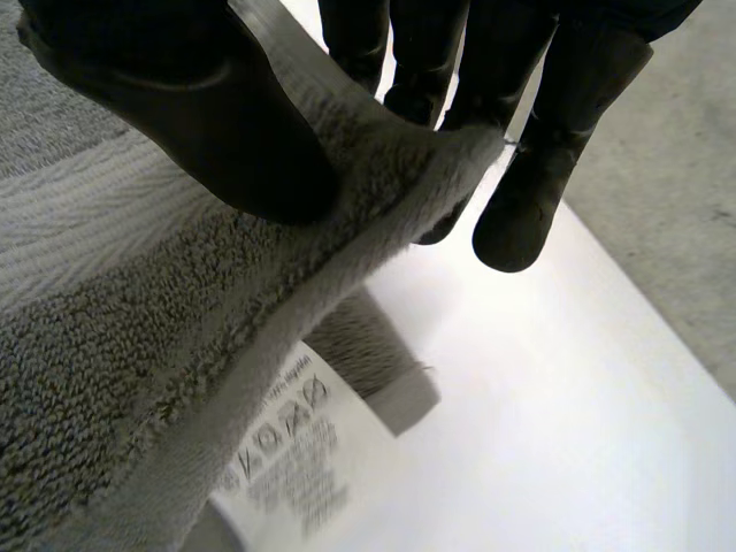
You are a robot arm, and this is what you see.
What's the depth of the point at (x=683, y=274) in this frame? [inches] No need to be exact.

19 in

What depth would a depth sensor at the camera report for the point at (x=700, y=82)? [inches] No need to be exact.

17 in

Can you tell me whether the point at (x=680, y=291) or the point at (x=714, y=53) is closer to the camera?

the point at (x=714, y=53)

